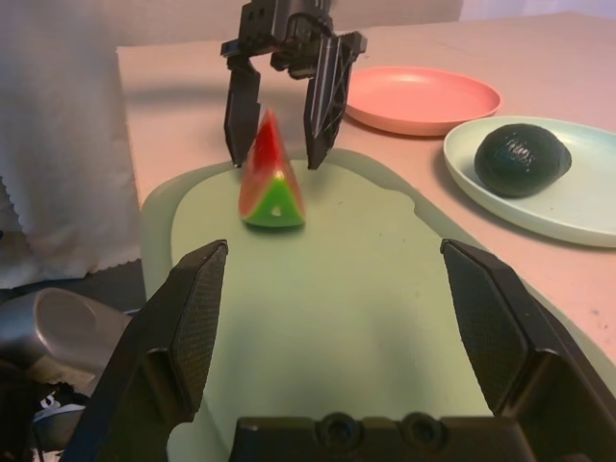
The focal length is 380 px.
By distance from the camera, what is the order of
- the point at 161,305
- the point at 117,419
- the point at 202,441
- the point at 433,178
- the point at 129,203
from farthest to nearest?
the point at 129,203 → the point at 433,178 → the point at 202,441 → the point at 161,305 → the point at 117,419

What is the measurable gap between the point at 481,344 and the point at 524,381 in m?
0.019

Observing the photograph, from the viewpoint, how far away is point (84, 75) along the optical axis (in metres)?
0.863

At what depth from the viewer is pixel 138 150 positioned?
34.4cm

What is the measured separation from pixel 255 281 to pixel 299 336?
44 millimetres

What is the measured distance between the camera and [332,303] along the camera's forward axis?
209 millimetres

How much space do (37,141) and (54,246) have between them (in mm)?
293

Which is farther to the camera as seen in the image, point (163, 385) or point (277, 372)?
point (277, 372)

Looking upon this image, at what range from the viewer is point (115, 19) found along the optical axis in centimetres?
81.5

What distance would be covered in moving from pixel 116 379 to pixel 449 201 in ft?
0.861

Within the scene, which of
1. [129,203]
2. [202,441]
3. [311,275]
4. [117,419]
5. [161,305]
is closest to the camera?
[117,419]

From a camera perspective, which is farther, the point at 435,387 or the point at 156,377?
the point at 435,387

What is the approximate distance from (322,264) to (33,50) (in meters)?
0.909

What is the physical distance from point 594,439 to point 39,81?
1065 mm

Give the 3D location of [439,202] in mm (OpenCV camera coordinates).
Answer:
(102, -21, 283)

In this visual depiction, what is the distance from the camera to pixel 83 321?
298 mm

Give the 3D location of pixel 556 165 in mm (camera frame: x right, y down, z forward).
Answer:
(178, -46, 263)

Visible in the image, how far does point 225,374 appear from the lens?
17.3cm

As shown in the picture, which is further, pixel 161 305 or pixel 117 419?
pixel 161 305

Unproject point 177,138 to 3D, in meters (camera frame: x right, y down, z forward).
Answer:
(-0.120, -0.089, 0.362)

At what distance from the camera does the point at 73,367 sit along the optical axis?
10.96 inches

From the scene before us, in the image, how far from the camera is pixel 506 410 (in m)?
0.084

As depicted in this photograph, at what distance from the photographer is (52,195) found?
3.191 ft
